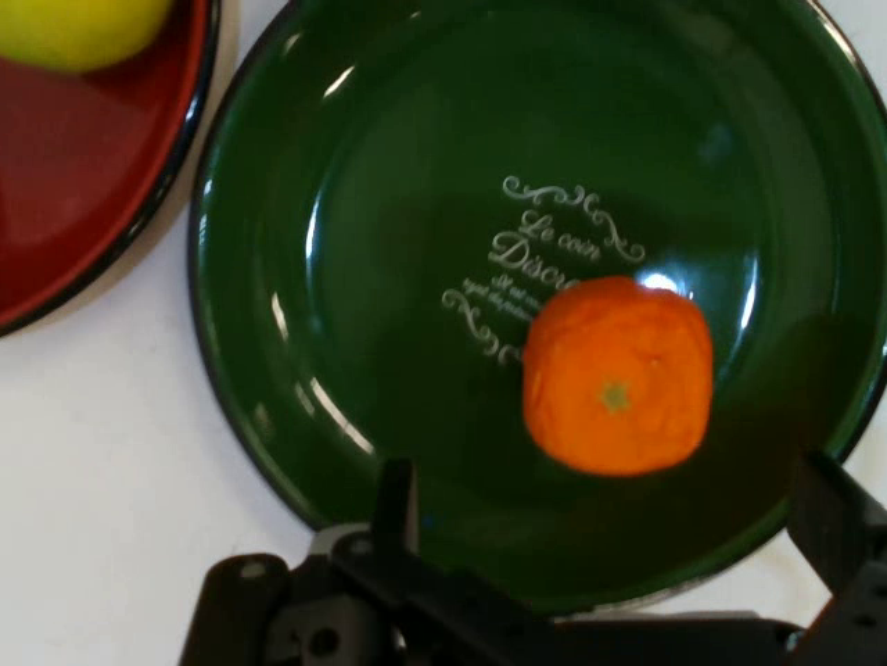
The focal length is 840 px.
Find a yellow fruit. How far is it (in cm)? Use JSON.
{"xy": [76, 29], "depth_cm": 25.9}
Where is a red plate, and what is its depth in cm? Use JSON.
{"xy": [82, 181], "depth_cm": 31.5}
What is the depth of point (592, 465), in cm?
24.9
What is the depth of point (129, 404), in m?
0.322
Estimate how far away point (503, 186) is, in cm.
29.4
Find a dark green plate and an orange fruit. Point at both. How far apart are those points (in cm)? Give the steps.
Dark green plate: pixel (361, 251), depth ≈ 30.2 cm
Orange fruit: pixel (616, 375), depth ≈ 24.6 cm
Difference in the image plane ≈ 9.1 cm
Depth difference = 30.2 − 24.6 = 5.6 cm
Distance = √(difference in the image plane² + depth difference²) = √(9.1² + 5.6²) = 10.7 cm
